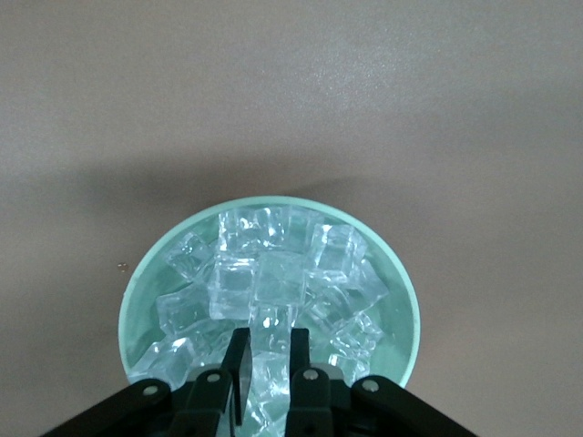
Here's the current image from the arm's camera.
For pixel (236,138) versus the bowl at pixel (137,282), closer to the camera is the bowl at pixel (137,282).
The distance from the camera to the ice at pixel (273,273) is 17.1 cm.
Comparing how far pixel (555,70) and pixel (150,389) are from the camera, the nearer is pixel (150,389).
